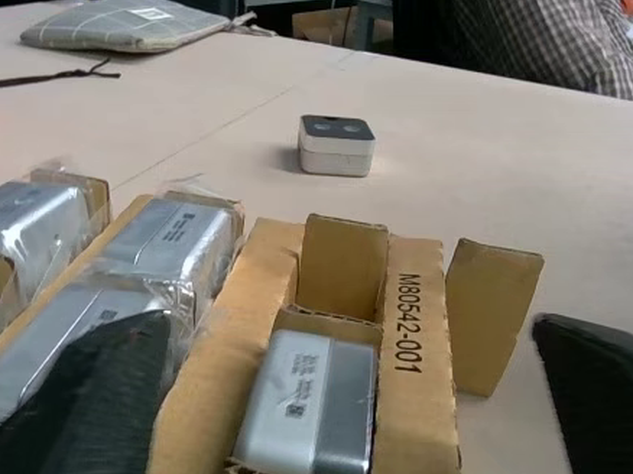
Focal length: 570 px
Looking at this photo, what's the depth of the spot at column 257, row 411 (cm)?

10.9 centimeters

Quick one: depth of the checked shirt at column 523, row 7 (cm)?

75.1 centimeters

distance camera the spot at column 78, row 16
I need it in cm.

52.2 centimeters

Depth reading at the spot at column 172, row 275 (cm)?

13.5 centimeters

